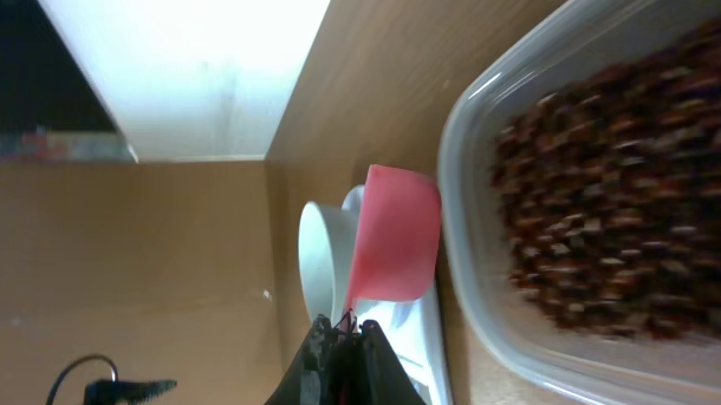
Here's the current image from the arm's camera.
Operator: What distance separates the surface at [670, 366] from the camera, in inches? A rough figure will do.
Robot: 4
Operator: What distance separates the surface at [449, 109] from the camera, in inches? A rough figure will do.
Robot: 12
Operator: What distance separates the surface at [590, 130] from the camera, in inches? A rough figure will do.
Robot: 5
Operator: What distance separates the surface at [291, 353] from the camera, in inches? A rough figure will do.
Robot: 37
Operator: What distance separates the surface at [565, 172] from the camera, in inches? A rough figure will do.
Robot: 6
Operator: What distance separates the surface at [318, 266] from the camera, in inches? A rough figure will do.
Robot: 16
